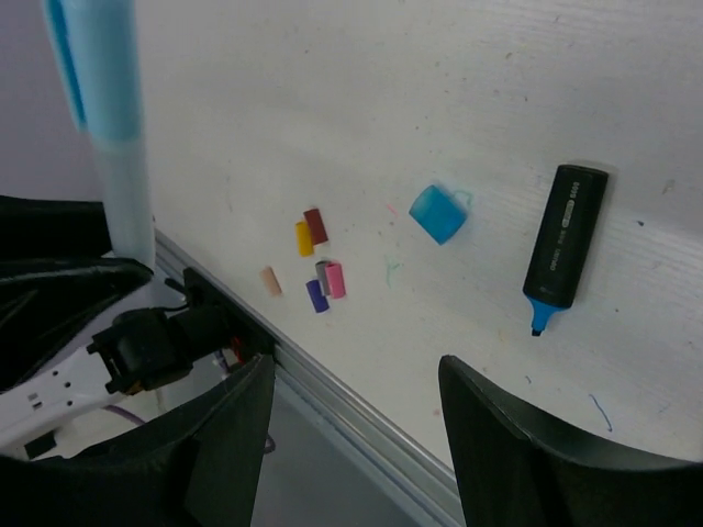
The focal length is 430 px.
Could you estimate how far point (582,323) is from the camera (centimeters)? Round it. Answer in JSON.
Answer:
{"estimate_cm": 24}
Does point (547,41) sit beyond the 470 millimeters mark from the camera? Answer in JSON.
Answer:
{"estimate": false}
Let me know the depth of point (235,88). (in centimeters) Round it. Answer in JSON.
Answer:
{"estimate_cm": 40}
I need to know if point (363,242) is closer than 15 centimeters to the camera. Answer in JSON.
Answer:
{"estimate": false}
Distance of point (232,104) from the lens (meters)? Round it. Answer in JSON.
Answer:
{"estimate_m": 0.41}
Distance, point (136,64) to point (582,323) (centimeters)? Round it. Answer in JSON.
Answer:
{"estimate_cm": 24}
